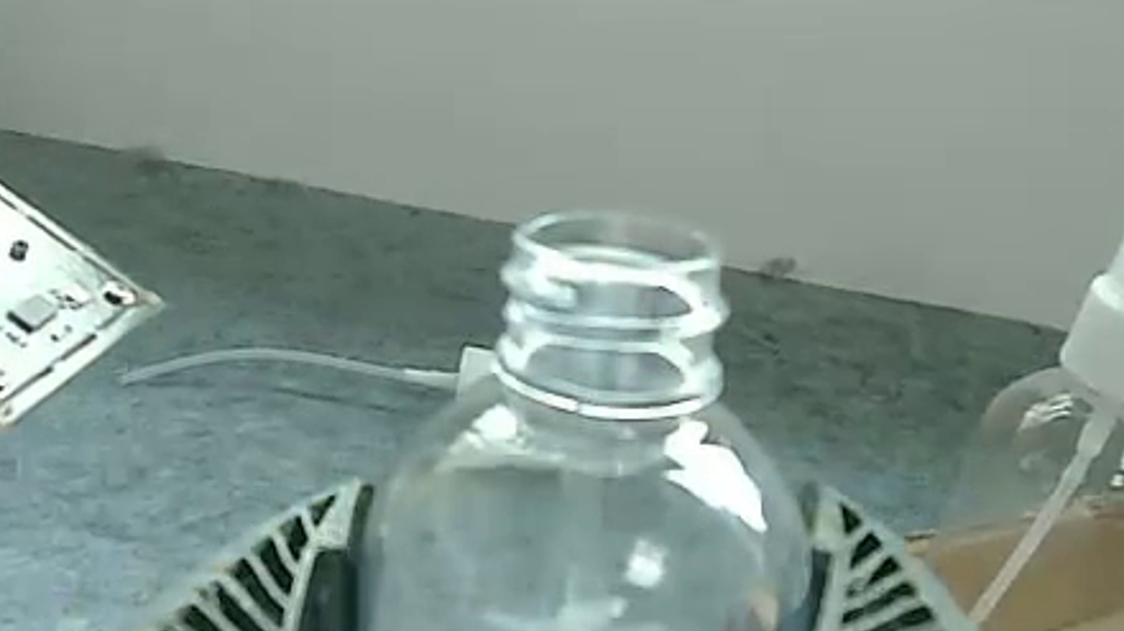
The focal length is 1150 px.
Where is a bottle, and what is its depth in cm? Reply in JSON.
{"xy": [588, 560], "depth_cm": 10.6}
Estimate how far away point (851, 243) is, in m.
0.45
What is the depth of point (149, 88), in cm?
49.5
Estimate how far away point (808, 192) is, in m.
0.45
